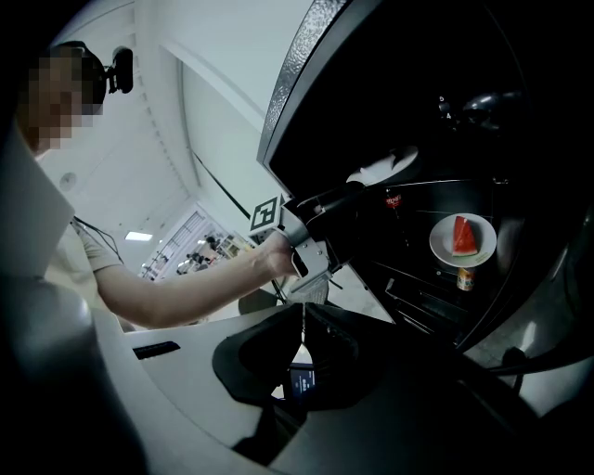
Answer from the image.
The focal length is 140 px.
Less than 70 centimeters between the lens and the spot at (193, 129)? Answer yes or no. no
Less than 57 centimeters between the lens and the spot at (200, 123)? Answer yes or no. no
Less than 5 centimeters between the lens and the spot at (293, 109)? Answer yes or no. no
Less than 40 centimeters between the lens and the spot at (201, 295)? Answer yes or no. yes
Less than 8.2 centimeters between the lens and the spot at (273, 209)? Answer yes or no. no
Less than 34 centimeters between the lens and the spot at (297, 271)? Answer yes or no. yes
